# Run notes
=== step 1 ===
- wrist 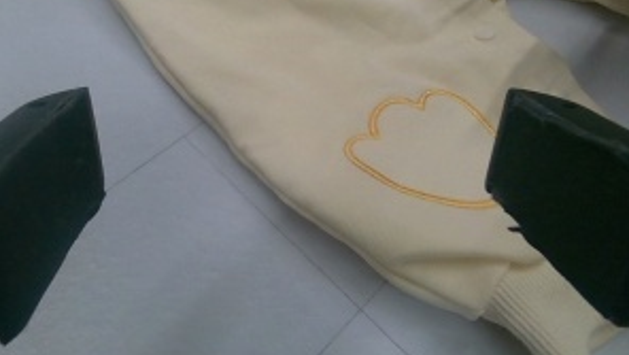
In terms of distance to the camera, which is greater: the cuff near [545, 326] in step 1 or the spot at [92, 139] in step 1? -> The cuff near [545, 326] in step 1.
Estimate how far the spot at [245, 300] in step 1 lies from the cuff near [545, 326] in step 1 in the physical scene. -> Around 0.09 m.
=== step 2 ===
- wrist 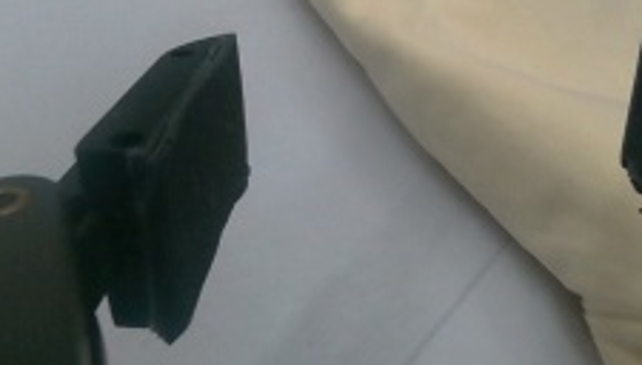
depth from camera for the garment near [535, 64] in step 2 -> Around 0.17 m.
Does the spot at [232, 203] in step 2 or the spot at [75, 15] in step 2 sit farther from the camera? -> The spot at [75, 15] in step 2.
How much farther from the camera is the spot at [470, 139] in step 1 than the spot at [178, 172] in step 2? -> 0.10 m.
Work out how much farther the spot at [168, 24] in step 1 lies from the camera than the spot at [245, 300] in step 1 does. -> Around 0.04 m.
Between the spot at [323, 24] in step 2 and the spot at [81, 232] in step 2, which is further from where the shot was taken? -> The spot at [323, 24] in step 2.
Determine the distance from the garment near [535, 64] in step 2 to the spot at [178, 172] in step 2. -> Around 0.13 m.
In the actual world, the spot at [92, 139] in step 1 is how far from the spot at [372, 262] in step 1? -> Around 0.10 m.
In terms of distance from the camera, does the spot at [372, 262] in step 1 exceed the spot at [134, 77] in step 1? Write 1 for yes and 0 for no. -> 0
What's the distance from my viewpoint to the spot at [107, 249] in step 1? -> Around 0.15 m.
